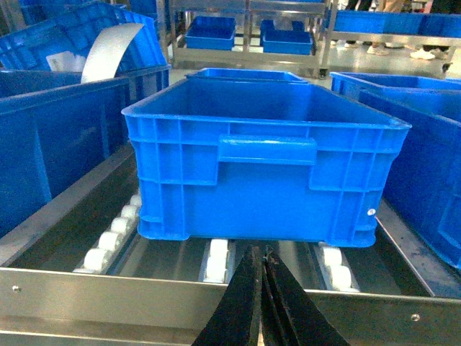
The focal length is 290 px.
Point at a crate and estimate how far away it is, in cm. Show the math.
Pixel: (267, 173)
Endpoints: (135, 153), (391, 163)
Size in pixels = sqrt((391 - 135)^2 + (163 - 153)^2) = 256 px
Real size ≈ 29.2 cm
Depth = focal length * real size / size in pixels = 290 * 29.2 / 256 = 33.1 cm
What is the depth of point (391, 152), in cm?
31.9
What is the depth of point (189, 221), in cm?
36.8
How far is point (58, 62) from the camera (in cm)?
72.5
